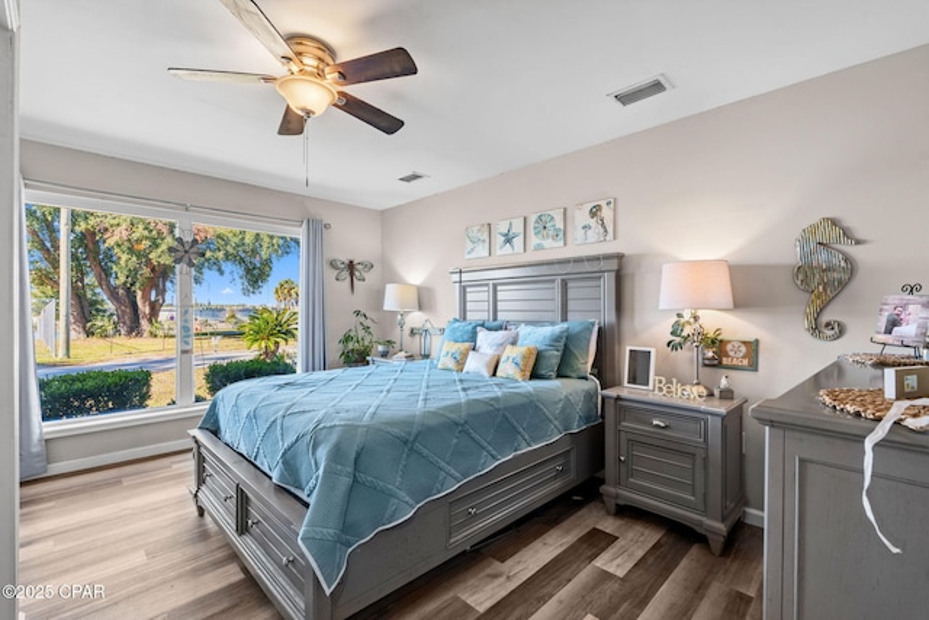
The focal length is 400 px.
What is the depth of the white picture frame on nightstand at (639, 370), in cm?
285.0
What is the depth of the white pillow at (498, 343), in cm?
322.8
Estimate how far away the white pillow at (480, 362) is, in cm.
306.4
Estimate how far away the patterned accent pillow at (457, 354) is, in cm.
332.4
